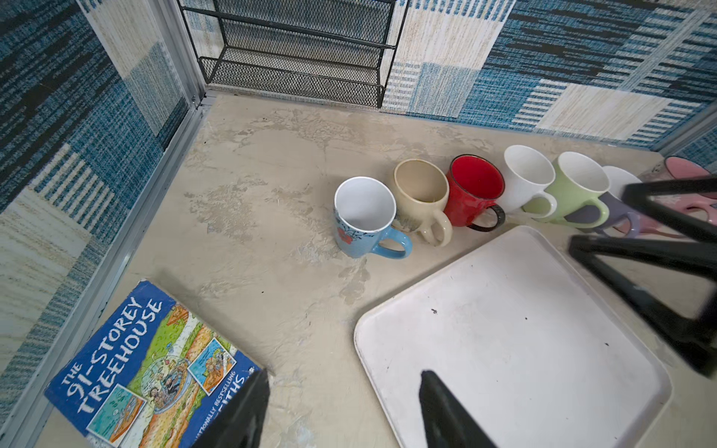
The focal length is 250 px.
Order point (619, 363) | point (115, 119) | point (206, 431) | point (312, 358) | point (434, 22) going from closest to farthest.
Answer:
point (206, 431) < point (312, 358) < point (619, 363) < point (115, 119) < point (434, 22)

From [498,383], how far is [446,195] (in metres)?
0.242

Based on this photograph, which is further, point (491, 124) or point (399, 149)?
point (491, 124)

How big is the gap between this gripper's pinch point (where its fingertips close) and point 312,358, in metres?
0.256

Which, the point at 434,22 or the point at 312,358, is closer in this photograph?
the point at 312,358

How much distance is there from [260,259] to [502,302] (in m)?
0.373

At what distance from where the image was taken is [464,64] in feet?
1.772

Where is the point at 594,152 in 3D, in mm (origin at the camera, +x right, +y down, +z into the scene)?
(614, -145, 612)

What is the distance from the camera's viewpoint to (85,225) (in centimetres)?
36.7

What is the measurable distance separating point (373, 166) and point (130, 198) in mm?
447

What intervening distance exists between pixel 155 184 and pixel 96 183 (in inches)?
3.31

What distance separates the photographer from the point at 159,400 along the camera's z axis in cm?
25.9

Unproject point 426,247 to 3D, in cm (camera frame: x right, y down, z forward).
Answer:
(13.8, 4.9, 42.1)

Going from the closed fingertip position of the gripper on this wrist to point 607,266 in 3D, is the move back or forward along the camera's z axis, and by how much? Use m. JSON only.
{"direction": "forward", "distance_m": 0.063}

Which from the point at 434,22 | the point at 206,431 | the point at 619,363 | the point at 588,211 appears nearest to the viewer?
the point at 206,431

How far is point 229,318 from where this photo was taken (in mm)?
331

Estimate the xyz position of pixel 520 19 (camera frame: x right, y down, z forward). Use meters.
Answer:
(0.336, -0.350, 0.476)

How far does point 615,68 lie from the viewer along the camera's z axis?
535mm

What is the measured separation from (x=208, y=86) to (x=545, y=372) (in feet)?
2.558

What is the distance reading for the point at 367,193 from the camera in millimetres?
361

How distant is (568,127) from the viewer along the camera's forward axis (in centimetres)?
64.4

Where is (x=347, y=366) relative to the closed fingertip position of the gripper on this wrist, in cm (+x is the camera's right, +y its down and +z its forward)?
(0.5, 12.7, 22.3)

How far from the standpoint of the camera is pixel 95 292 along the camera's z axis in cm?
35.0

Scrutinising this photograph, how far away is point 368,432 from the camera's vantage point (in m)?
0.286

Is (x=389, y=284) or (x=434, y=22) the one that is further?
(x=434, y=22)

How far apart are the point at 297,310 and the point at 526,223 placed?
0.442m

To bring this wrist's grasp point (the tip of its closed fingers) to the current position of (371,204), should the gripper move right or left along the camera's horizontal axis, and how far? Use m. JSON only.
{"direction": "right", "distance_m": 0.041}
